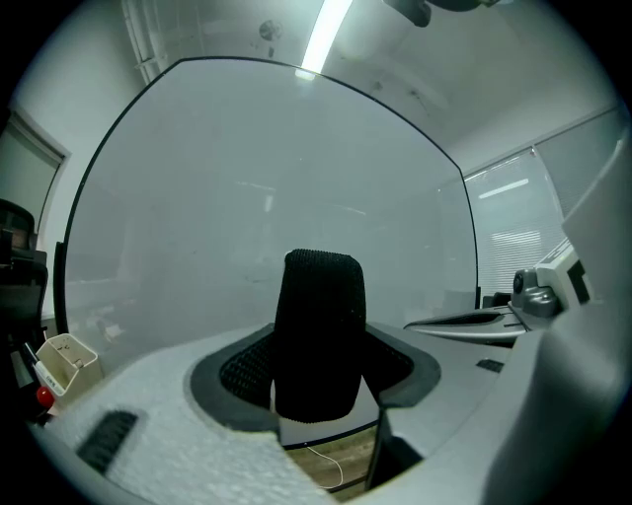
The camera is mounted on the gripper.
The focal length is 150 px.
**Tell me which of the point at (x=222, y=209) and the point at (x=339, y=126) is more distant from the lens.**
point at (x=339, y=126)

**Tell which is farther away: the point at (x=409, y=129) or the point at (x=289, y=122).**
point at (x=409, y=129)

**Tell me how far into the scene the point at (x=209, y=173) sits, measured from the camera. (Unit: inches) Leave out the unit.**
6.4

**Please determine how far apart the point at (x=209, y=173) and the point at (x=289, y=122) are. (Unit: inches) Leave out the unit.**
6.4

